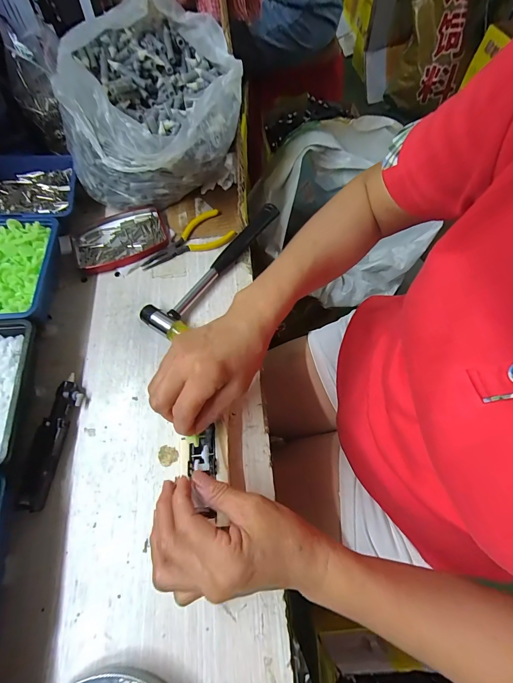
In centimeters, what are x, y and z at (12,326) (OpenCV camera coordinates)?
(-24.6, -1.5, 31.7)

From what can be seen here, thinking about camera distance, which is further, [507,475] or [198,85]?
[198,85]

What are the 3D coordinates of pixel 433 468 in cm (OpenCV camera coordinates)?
(14.0, 10.1, 24.8)

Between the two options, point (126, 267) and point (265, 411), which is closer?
point (265, 411)

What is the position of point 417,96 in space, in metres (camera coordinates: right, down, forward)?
(0.767, -1.165, 1.493)

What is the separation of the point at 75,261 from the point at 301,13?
95.2 cm

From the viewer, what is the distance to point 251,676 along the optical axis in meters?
0.23

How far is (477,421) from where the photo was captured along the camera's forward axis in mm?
200

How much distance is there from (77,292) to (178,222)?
0.16 meters

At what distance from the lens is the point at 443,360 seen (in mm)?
222

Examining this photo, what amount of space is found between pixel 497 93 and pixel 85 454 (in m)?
0.43

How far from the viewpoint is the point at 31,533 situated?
0.930 ft

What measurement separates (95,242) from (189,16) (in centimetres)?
29.9

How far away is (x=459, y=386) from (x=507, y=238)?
9.5 cm

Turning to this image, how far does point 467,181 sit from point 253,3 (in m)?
0.40

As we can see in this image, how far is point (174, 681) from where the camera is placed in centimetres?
23.7

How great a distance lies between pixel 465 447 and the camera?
0.672 feet

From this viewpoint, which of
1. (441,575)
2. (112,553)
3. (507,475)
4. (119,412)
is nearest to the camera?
(507,475)

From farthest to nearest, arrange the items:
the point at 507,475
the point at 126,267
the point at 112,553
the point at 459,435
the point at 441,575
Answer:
the point at 126,267
the point at 112,553
the point at 441,575
the point at 459,435
the point at 507,475

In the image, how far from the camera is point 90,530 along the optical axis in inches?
11.17

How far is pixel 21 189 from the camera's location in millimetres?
441

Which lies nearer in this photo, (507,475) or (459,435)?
(507,475)

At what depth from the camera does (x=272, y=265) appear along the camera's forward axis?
0.30 meters
